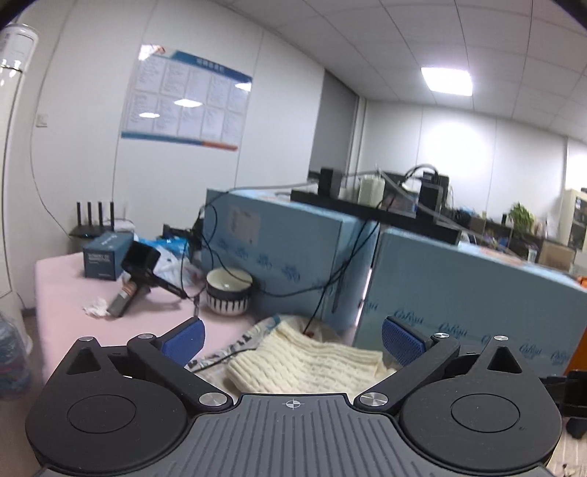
* **pixel [207, 163] depth:** 219 cm
* **blue box (x, y):** [105, 259]
